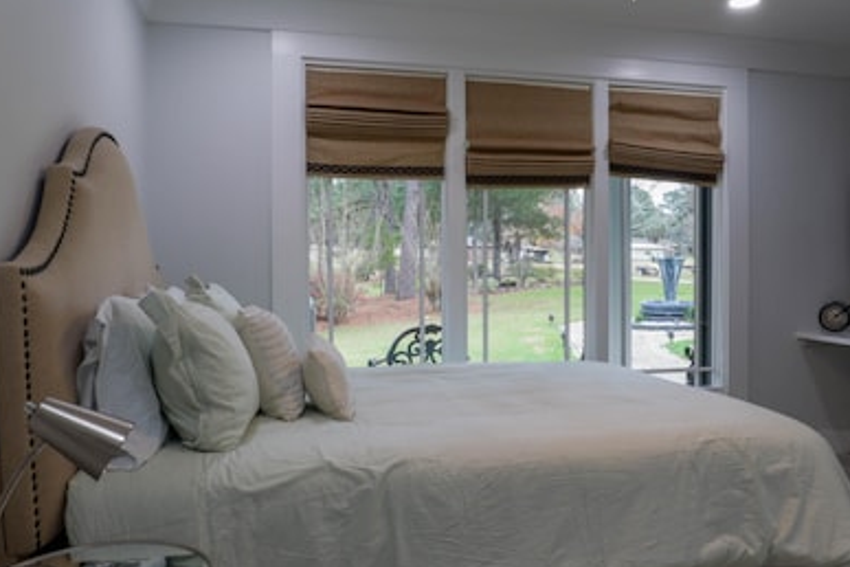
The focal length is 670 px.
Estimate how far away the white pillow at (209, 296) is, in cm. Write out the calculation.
Endpoints: (185, 279), (241, 312)
Real size ≈ 21.6 cm
Size in pixels = √((241 − 185)² + (312 − 279)²) = 65 px
Distance from the camera = focal length × real size ÷ size in pixels = 670 × 21.6 ÷ 65 = 222.6 cm
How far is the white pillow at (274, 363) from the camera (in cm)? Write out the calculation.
Endpoints: (252, 305), (289, 421)
Real size ≈ 36.3 cm
Size in pixels = √((289 − 252)² + (421 − 305)²) = 122 px
Distance from the camera = focal length × real size ÷ size in pixels = 670 × 36.3 ÷ 122 = 199.4 cm
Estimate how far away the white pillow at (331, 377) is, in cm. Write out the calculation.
Endpoints: (318, 334), (334, 419)
Real size ≈ 26.1 cm
Size in pixels = √((334 − 318)² + (419 − 334)²) = 86 px
Distance from the camera = focal length × real size ÷ size in pixels = 670 × 26.1 ÷ 86 = 203.3 cm
